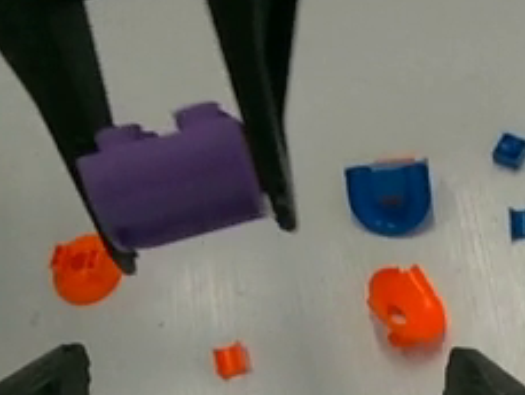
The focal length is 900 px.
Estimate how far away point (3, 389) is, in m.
0.123
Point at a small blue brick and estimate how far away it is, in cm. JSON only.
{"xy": [510, 155], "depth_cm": 51.4}
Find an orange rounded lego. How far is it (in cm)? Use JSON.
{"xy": [85, 276], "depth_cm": 55.2}
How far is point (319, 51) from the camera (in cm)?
58.3
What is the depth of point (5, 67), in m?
0.642
